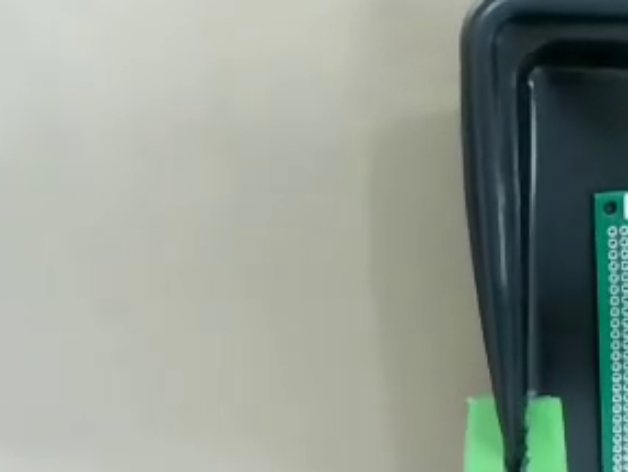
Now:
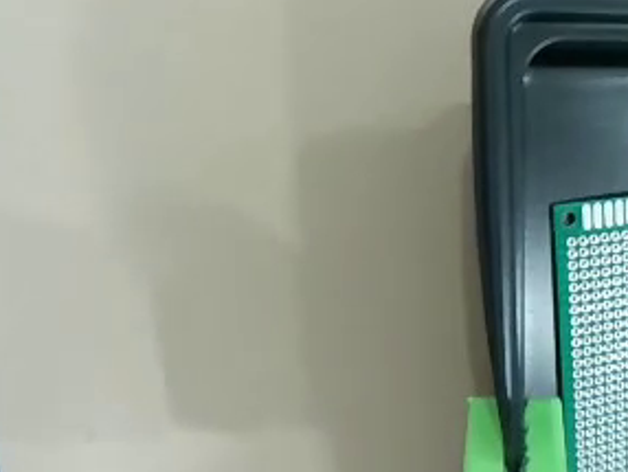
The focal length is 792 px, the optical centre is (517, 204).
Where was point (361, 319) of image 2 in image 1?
out of view
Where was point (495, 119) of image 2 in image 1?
moved
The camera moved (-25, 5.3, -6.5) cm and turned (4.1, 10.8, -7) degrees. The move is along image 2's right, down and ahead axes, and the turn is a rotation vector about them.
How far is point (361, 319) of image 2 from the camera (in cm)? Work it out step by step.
Same point in image 1: out of view, so can't triangulate
Depth by eye ≈ 16.7 cm
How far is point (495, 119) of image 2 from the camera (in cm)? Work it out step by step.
Same point in image 1: it moved, so can't triangulate
Depth by eye ≈ 12.3 cm
